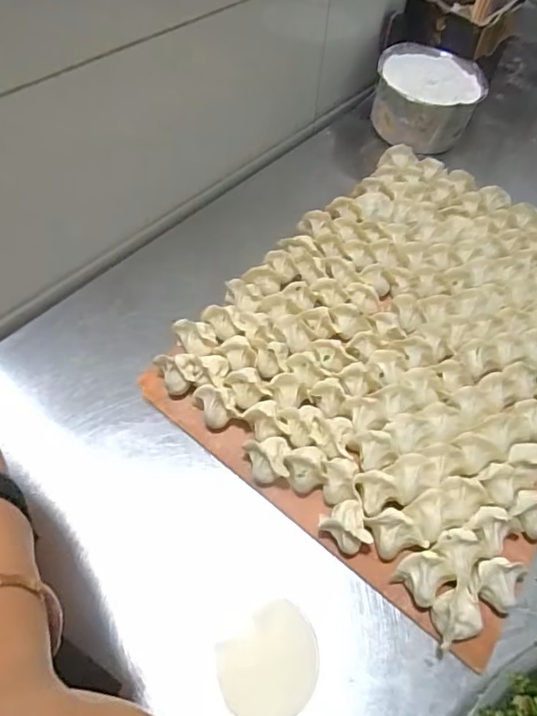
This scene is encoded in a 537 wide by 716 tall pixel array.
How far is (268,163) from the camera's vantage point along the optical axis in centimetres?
66.3

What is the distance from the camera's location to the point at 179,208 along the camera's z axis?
0.607 m

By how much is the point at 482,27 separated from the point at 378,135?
19.5 cm

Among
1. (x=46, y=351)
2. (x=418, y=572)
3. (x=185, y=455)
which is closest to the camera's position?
(x=418, y=572)

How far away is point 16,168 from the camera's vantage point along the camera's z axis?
1.508 ft

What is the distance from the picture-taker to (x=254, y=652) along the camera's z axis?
37.7cm

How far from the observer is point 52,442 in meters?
0.456

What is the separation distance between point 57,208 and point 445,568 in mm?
460

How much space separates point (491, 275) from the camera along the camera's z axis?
528 millimetres

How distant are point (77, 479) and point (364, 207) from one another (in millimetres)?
405

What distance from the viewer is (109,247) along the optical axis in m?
0.555

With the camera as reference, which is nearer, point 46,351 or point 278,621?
point 278,621

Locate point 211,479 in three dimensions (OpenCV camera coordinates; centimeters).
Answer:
(-4.7, 10.0, 44.5)

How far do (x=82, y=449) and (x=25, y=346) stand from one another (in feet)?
0.410

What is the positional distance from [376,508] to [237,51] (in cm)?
58.0

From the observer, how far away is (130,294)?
54.6cm

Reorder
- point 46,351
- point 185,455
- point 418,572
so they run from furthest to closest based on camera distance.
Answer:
point 46,351 → point 185,455 → point 418,572

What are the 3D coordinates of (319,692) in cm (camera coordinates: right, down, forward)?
(3.6, 22.8, 37.2)

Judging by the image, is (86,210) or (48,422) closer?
(48,422)

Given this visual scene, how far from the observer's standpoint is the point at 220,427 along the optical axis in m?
0.453

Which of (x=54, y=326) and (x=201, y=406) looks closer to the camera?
(x=201, y=406)

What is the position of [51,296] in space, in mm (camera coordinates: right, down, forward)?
(-219, -64, 536)

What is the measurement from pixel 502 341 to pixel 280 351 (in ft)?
0.703
